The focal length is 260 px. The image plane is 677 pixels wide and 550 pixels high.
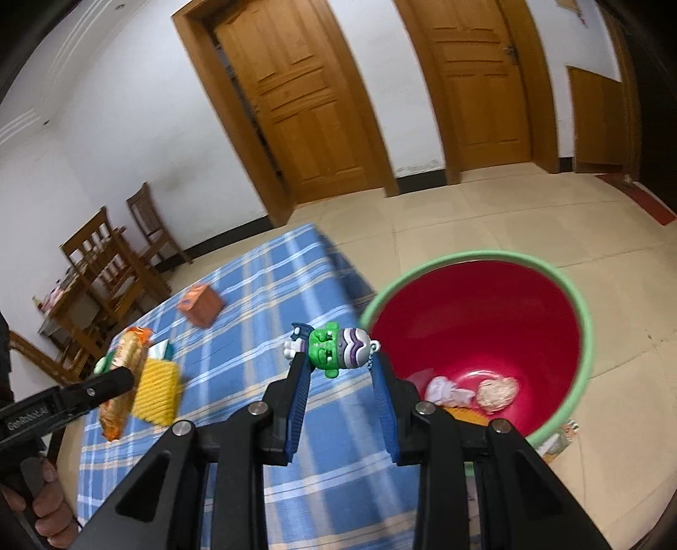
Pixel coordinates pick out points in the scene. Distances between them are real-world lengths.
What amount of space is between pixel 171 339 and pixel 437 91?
1.75 metres

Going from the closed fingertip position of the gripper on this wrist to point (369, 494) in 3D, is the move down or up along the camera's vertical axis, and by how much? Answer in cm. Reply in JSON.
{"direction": "down", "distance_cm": 9.4}

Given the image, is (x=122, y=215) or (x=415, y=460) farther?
(x=122, y=215)

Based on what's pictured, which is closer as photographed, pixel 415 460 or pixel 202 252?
pixel 415 460

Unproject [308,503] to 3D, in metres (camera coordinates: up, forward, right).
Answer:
(-0.146, 0.136, -0.022)

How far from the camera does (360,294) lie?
56.1cm

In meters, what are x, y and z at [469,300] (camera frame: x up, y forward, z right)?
(-0.008, 0.323, 0.178)

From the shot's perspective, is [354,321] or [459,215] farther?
[459,215]

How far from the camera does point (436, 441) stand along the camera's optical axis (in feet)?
0.20

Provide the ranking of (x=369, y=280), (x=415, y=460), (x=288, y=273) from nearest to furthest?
(x=415, y=460), (x=288, y=273), (x=369, y=280)

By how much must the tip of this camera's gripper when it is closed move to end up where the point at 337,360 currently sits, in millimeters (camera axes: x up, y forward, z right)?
(5, -10, -2)

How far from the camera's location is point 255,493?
0.04 metres

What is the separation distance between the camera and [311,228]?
17.05 inches

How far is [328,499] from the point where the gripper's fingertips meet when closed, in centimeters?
10.4

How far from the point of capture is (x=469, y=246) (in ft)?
3.55

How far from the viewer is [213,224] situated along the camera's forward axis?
1976 mm

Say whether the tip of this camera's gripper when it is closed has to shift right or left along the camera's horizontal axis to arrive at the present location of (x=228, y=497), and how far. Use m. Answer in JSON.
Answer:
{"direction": "left", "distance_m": 0.026}

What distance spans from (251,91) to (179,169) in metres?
0.84

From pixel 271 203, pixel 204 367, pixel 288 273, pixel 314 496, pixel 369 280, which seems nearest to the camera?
pixel 314 496

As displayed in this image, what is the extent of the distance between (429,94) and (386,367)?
170.5cm

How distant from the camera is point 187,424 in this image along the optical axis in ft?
0.20

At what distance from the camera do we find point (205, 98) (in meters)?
1.22

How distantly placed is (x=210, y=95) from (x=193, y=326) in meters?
1.76

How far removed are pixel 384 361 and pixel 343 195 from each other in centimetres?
204.1

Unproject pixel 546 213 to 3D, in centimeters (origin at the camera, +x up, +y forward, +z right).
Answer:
(44.1, 103.6, 113.4)

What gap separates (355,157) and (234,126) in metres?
0.91

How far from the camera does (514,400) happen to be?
0.33 m
